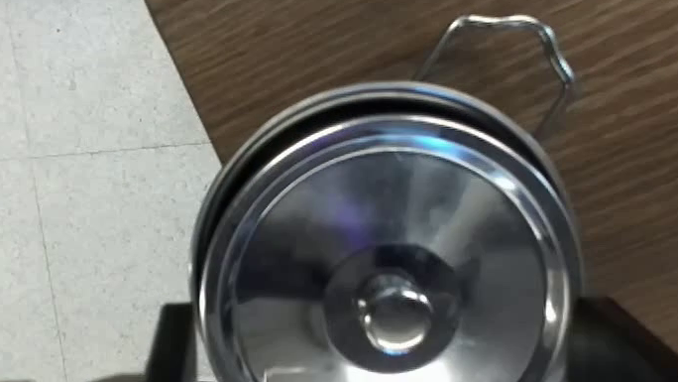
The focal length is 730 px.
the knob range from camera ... 164 mm
